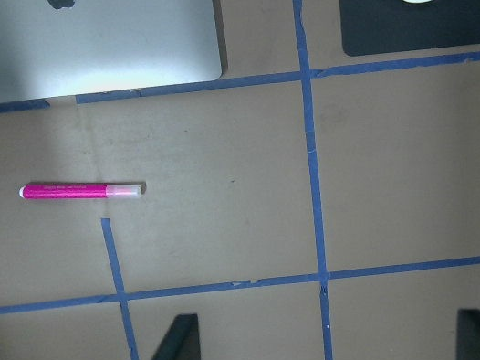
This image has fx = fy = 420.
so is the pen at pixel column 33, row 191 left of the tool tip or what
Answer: yes
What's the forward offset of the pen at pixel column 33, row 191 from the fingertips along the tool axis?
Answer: 31.4 cm
